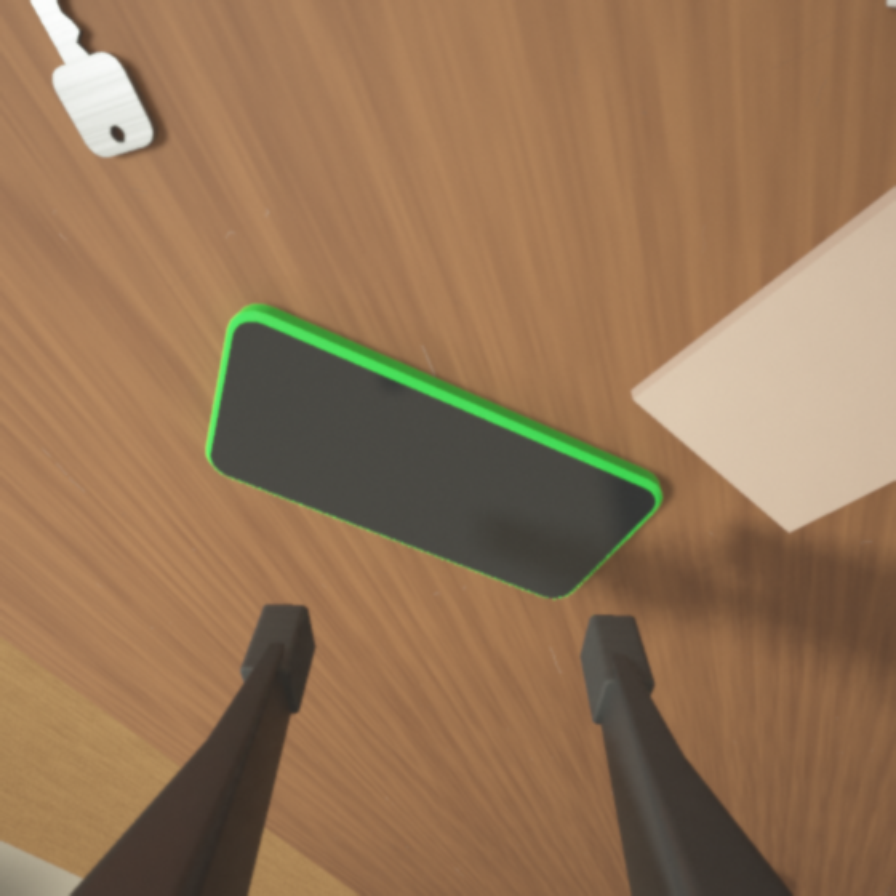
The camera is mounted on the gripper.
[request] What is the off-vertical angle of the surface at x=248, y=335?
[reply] 90 deg
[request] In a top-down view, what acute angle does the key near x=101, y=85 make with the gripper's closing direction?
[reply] 75 deg
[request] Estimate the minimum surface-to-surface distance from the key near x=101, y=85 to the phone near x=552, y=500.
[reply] 0.04 m
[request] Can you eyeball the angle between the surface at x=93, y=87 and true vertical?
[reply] 90 deg
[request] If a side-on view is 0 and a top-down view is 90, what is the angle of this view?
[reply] 51 deg
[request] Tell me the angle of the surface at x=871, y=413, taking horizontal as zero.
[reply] 0 deg
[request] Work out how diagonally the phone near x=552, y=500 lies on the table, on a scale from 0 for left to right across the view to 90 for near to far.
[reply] 23 deg
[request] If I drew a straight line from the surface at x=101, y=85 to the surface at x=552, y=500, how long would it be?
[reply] 0.16 m
